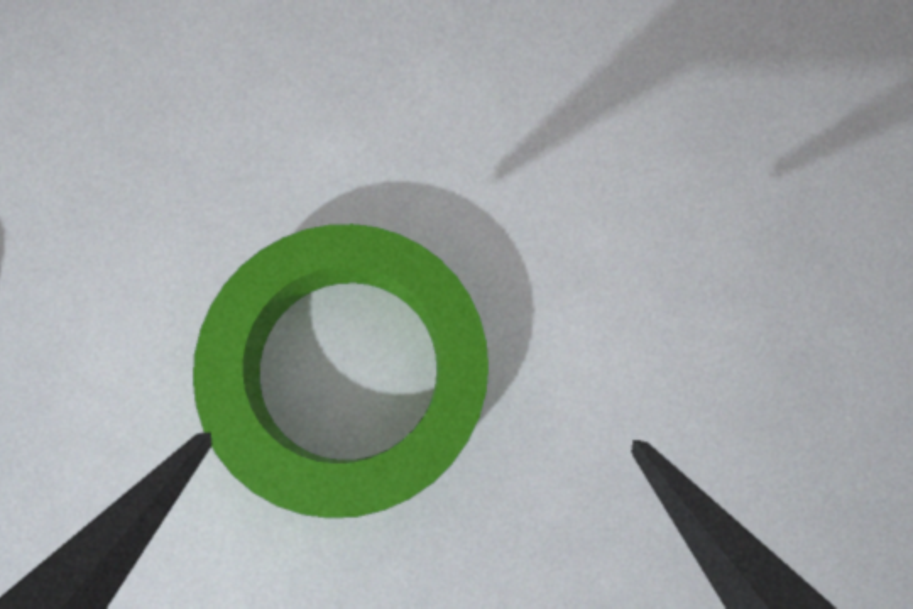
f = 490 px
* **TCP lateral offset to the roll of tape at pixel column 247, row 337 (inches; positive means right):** -2.7
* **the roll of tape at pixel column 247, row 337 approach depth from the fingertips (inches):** 2.9
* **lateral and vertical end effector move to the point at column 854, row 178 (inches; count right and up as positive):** [8.4, 2.1]
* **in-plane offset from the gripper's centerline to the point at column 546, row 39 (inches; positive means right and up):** [2.5, 4.8]
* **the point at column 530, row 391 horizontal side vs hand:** right
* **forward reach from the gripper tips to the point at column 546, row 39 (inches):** 7.3
